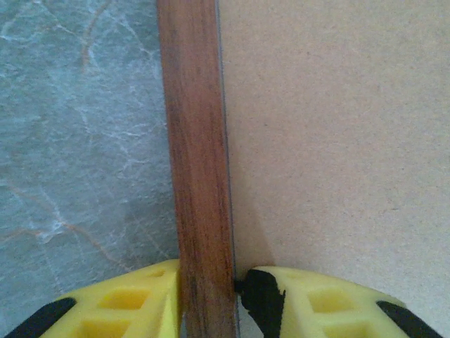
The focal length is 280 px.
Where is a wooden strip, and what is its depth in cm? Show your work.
Pixel: (188, 22)
Opposite edges: (172, 170), (227, 166)
Size in pixels = √((227 - 172)² + (170 - 166)²) = 55 px
Real size ≈ 1.5 cm
Depth = focal length · real size / size in pixels = 280 · 1.5 / 55 = 7.6 cm
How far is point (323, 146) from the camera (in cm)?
9.1
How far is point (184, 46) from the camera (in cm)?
7.3
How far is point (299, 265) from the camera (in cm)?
9.5
